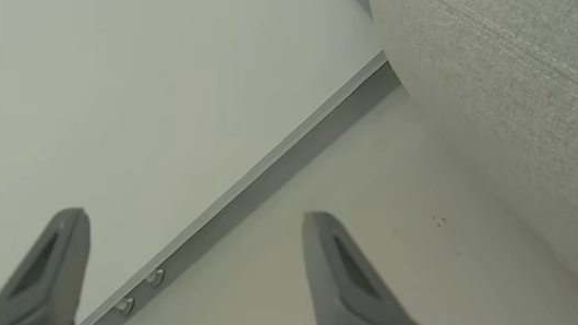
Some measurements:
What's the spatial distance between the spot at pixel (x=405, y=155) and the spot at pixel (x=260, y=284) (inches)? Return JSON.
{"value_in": 10.8}
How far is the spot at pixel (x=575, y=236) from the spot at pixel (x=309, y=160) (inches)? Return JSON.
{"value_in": 23.7}
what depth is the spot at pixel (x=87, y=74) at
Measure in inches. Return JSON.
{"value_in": 27.5}
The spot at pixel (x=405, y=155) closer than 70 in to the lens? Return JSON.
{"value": true}
